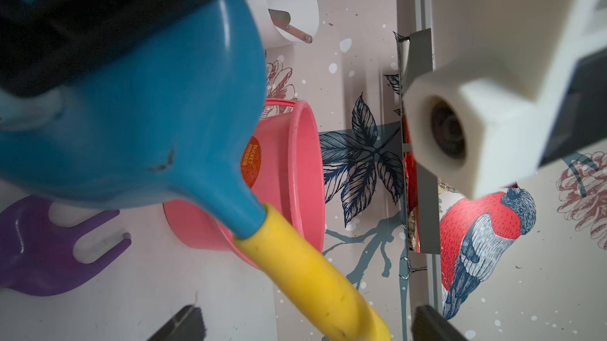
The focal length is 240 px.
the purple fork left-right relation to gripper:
left
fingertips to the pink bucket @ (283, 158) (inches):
7
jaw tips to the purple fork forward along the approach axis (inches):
2
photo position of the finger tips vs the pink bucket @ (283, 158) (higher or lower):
lower
